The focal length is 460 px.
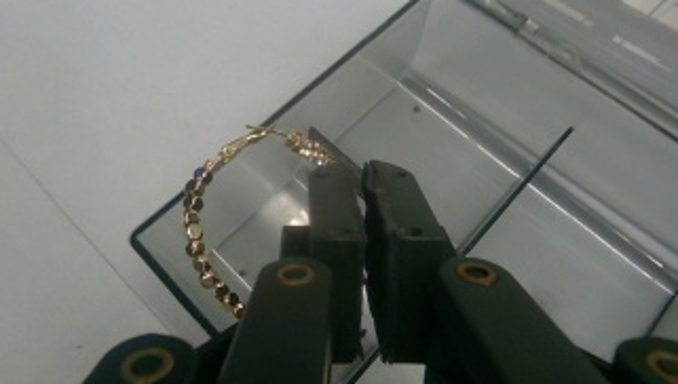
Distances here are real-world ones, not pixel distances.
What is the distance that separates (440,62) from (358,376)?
0.12 m

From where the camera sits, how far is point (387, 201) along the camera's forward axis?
8.7 centimetres

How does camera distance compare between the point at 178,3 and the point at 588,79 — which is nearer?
the point at 588,79

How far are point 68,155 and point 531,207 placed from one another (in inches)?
6.64

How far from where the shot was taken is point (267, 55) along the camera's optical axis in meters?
0.19

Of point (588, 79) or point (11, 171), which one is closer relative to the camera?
point (588, 79)

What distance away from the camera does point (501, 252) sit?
0.513 feet

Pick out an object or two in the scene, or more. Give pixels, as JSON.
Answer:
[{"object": "clear box", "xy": [503, 184]}, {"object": "gold bracelet", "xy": [195, 231]}]

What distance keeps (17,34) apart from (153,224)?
0.14m

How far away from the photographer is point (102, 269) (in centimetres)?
15.0

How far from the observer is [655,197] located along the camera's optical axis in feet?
0.54

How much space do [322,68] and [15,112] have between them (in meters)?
0.12

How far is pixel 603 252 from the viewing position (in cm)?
15.8

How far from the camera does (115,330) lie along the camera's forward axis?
14.3 cm

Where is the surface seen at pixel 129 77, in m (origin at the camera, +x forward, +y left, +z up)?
(0.179, 0.084, 0.047)

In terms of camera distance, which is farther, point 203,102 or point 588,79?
point 203,102

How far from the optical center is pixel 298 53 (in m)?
0.19

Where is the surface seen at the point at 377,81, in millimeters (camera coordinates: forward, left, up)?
(162, -13, 39)
